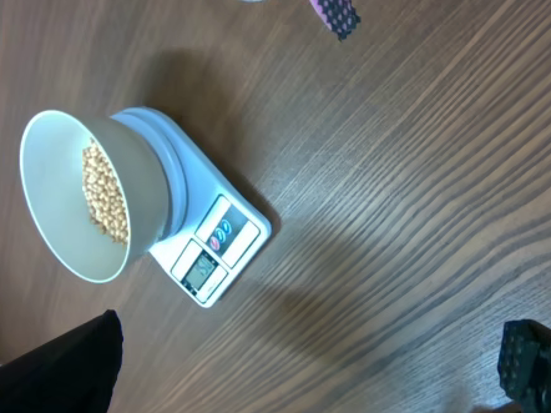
Taken left-right from the claw, the white scale at pixel column 217, row 232 is located 103 mm left.
From the hand's current position, the white bowl at pixel column 56, row 135 is to the left.
The forward offset of the white bowl at pixel column 56, row 135 from the gripper's fingertips along the gripper's axis is 312 mm.
The forward distance from the fingertips along the approach axis to the white scale at pixel column 217, row 232 is 282 mm.
